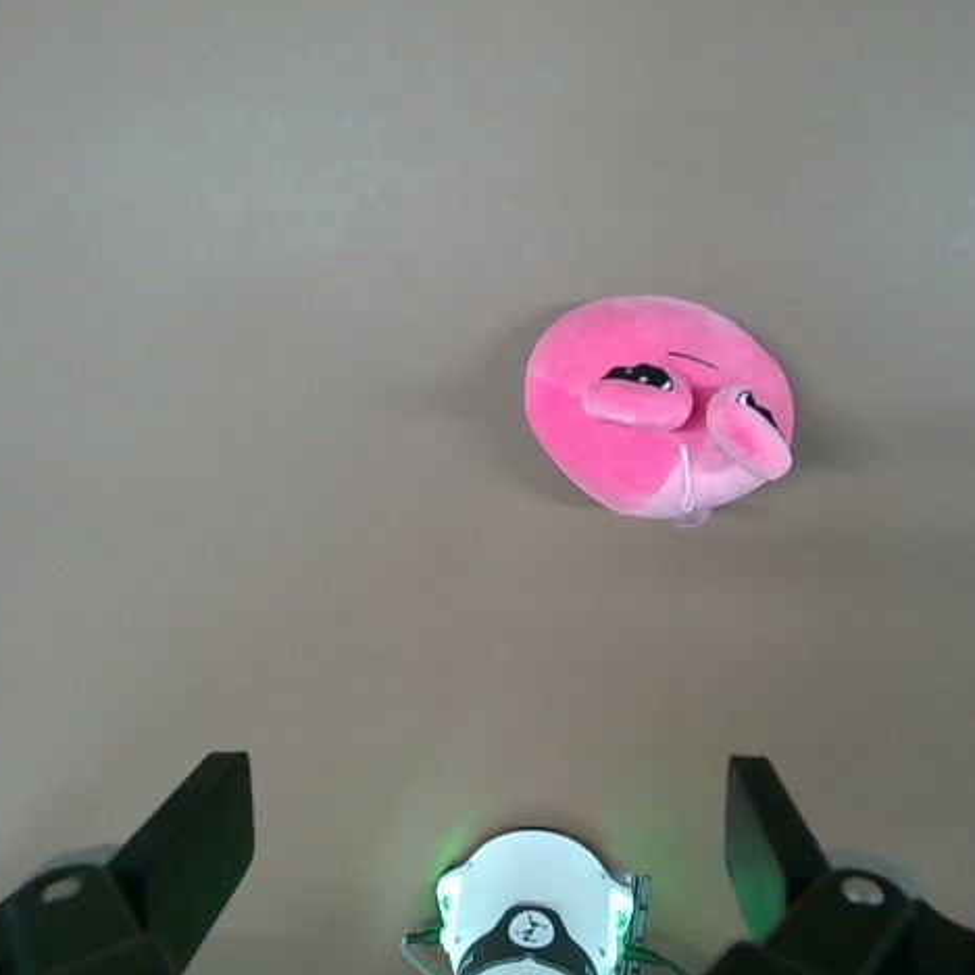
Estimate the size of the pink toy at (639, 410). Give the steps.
Physical span ≈ 18.5 cm
Edges: (528, 410), (792, 410)
Span in the image = 792 - 528 = 264 px
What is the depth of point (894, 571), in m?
0.65
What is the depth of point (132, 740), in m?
0.74
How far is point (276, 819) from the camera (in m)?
0.76
